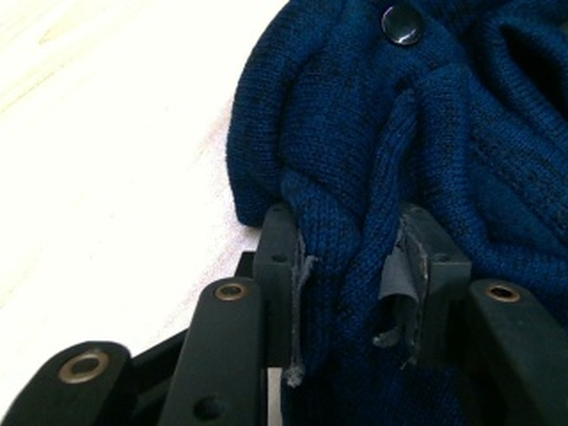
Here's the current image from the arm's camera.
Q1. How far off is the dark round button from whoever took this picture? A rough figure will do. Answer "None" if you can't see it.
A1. Roughly 0.11 meters.

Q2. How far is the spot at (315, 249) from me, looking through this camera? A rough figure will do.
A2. Close to 0.08 meters.

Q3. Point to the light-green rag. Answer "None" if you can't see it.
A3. None

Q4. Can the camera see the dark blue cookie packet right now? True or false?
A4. false

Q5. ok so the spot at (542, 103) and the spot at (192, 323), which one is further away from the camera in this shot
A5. The spot at (542, 103) is the more distant one.

